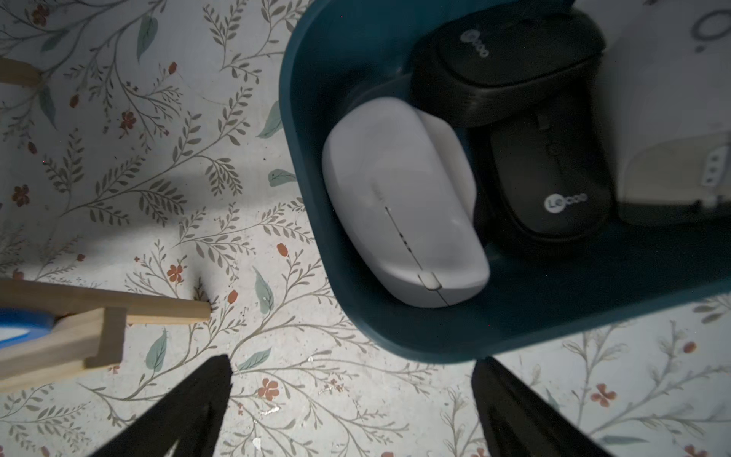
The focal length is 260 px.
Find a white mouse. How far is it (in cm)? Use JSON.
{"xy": [399, 197], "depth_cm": 11.3}
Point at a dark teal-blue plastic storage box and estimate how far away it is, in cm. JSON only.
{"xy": [304, 118], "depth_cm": 12.8}
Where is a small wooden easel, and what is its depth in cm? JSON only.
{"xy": [99, 317], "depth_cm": 10.6}
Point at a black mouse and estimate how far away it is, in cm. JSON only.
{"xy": [550, 186], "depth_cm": 13.8}
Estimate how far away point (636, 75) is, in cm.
11.5
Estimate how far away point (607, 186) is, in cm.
13.7
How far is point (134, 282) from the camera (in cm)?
19.6
